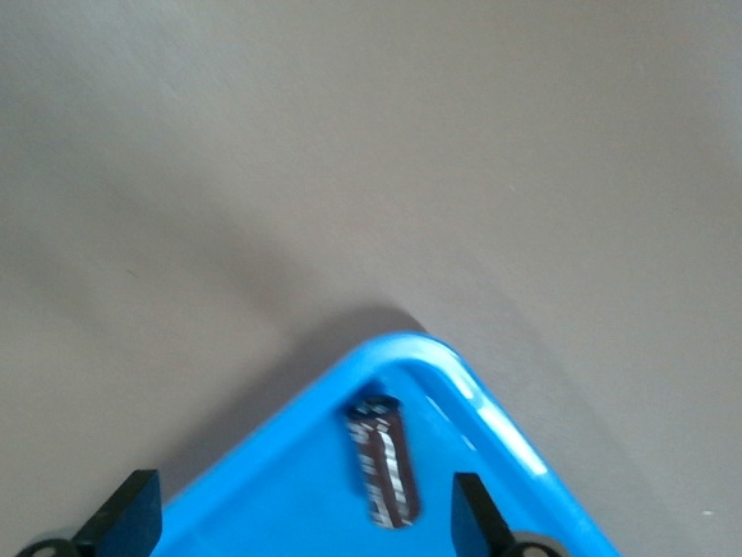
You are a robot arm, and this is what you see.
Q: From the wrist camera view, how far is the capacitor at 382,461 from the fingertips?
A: about 3.3 inches
